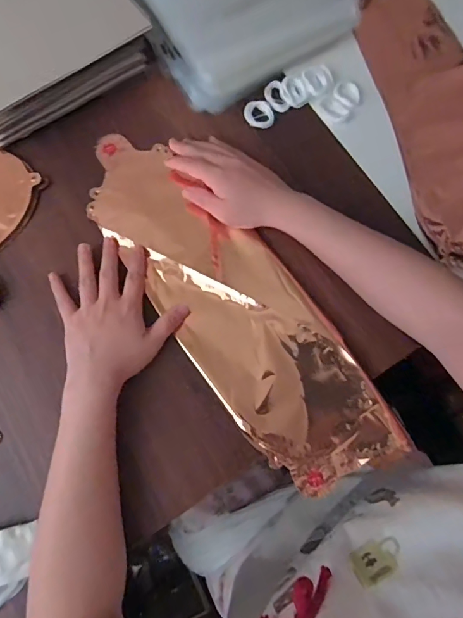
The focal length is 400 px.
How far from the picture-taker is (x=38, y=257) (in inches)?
16.65

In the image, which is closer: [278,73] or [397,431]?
[397,431]

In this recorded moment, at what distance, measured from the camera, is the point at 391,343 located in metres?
0.405

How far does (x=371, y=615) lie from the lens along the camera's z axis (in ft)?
0.842

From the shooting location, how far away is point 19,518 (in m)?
0.357

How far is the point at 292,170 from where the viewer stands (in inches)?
18.04

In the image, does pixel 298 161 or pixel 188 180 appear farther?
pixel 298 161

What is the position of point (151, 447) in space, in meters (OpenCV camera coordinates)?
(-0.076, 0.131, 0.378)

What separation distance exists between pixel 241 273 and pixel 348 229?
114 mm

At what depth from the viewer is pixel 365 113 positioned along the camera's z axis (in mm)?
462

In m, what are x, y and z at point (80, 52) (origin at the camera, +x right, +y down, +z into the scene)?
(-0.160, -0.272, 0.423)

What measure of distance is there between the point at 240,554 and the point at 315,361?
301 millimetres

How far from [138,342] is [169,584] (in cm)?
41.3

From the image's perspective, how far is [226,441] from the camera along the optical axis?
1.261 ft

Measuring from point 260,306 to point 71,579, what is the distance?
0.280 meters

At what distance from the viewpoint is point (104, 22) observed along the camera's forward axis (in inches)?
16.63

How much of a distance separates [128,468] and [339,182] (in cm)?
37.6

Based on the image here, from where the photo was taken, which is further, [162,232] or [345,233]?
[162,232]

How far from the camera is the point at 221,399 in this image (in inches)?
15.46

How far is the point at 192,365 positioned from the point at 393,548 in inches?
8.86

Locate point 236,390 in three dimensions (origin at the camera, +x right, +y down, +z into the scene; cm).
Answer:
(0.5, 8.0, 39.5)
